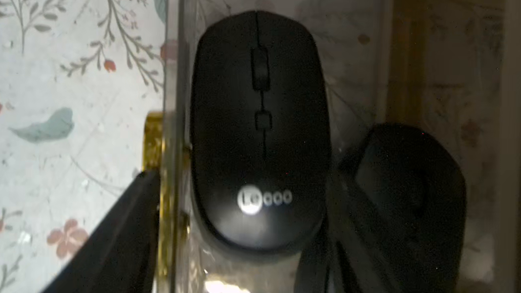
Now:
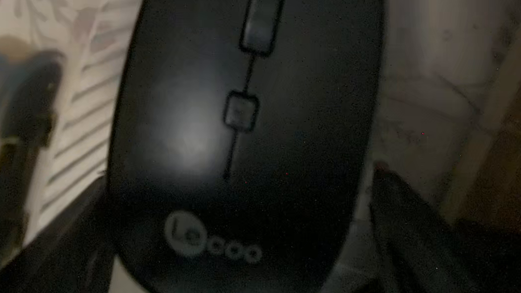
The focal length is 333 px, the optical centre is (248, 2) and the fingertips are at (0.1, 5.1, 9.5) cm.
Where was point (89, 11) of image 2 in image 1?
[164, 44]
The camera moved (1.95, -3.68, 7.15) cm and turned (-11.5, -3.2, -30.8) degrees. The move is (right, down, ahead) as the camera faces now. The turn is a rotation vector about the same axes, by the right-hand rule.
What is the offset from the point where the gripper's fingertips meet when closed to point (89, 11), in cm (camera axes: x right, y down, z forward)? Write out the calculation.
In image 1: (164, 44)
Lens distortion: small
Without the rotation = (164, 44) rotated by (11.5, 3.2, 30.8) degrees = (190, -64)
Shift in x = 190 - 89 = 101 px
Pixels from centre = 190 - 248 = -58 px
Depth = (focal length * move right - pixels from centre * move ahead) / shift = (333 * 1.95 - (-58) * 7.15) / 101 = (649.35 - (-414.7)) / 101 = 1064.05 / 101 = 10.5 cm
Right of the camera = (x - centre x) * depth / focal length = (89 - 248) * 10.5 / 333 = -5.0 cm
Down from the camera = (y - centre y) * depth / focal length = (11 - 2) * 10.5 / 333 = 0.3 cm
Offset = (right, down, depth) - fingertips = (-5.0, 0.3, 10.5) - (0.1, 5.1, 9.5) = (-5.1, -4.8, 1.0) cm
Between the fingers? no
